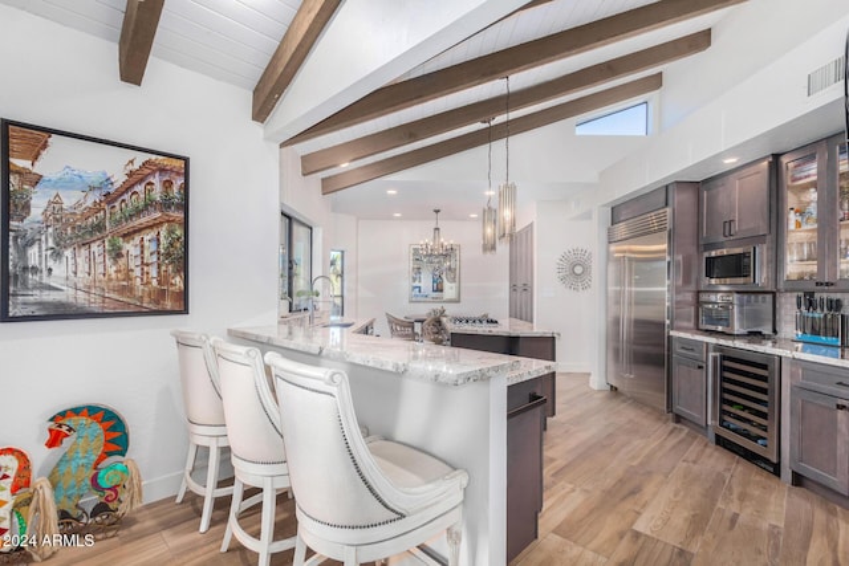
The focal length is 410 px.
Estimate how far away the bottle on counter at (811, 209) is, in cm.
292.8
